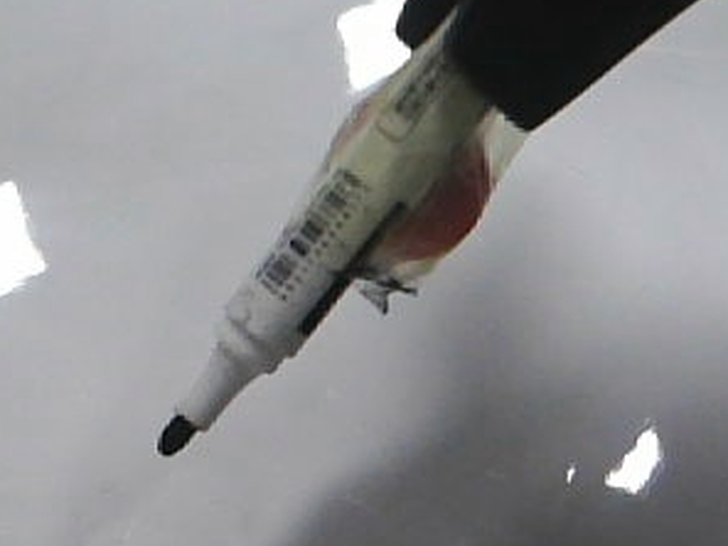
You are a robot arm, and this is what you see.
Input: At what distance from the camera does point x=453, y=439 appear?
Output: 29 centimeters
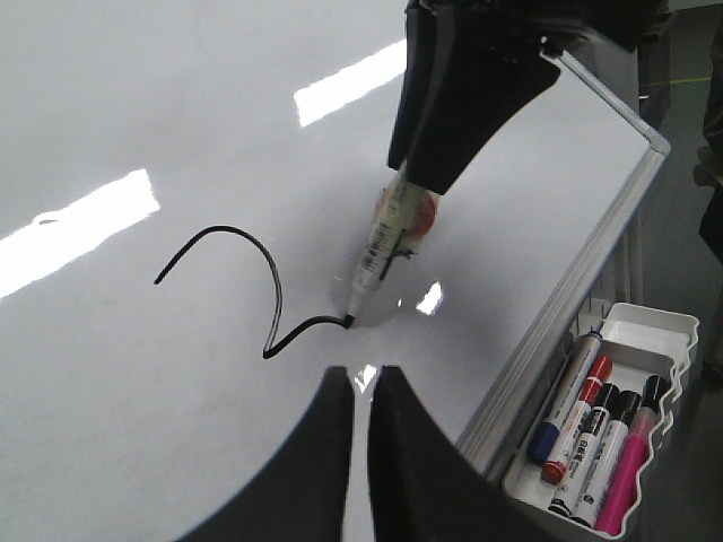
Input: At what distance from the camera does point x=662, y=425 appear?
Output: 42 centimeters
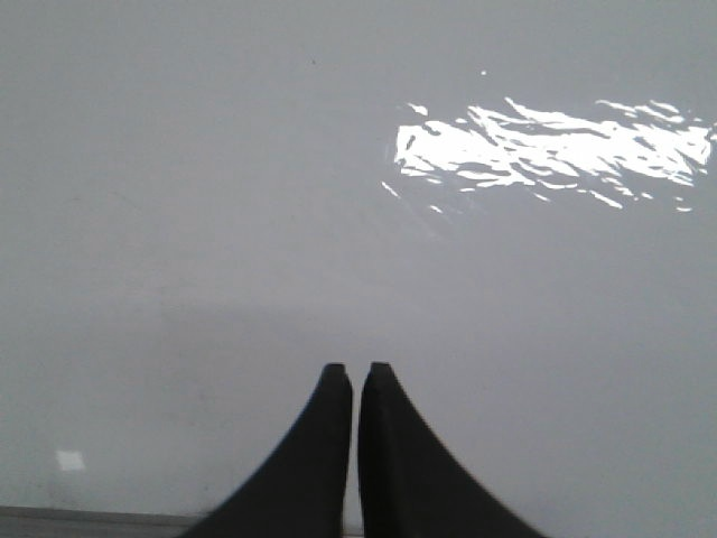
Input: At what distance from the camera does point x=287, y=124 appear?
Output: 22 centimeters
